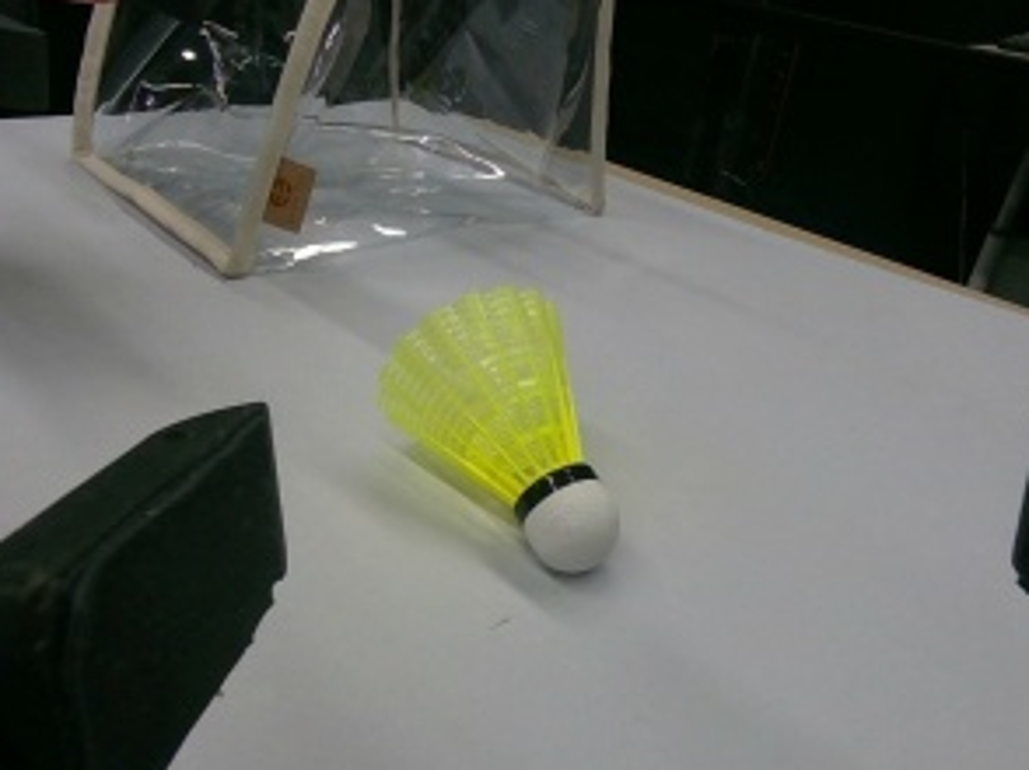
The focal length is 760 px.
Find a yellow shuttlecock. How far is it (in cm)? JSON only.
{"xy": [474, 376], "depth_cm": 22.9}
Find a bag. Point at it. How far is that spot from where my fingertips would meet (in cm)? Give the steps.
Where the fingertips would meet: pixel (643, 428), depth: about 11.2 cm
Bag: pixel (365, 110), depth: about 38.3 cm
Ahead = object depth - fingertip depth = 38.3 - 11.2 = 27.1 cm
Right of the fingertips: about -11.8 cm
Down from the fingertips: about -14.5 cm
Distance = sqrt(ahead^2 + right^2 + down^2) = sqrt(27.1^2 + (-11.8)^2 + (-14.5)^2) = 32.9 cm
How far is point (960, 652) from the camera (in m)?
0.209
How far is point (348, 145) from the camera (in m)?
0.394
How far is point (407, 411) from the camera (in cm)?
23.8
